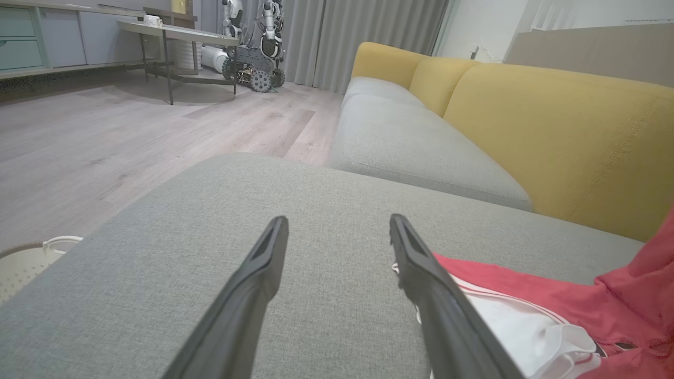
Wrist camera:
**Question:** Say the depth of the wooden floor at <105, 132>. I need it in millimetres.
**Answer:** 1209 mm

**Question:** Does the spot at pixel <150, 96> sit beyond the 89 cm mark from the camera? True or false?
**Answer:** true

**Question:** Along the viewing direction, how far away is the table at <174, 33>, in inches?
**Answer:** 60.9 in

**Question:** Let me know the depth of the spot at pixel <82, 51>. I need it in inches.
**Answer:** 60.5 in

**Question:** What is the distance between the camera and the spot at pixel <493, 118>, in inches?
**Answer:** 41.4 in

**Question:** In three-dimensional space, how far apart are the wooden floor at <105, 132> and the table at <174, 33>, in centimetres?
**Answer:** 79.0 cm

